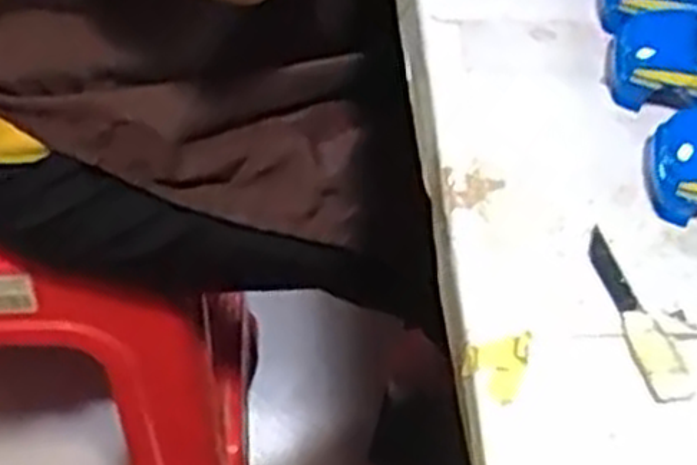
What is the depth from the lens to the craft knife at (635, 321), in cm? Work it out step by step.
Edges: (592, 228), (684, 400)
Real span across the line of sight: about 7.1 cm
Span in pixels = sqrt((684 - 592)^2 + (400 - 228)^2) = 195 px
Focal length: about 1050 px
Distance from the camera = focal length * real span / span in pixels = 1050 * 7.1 / 195 = 38.2 cm
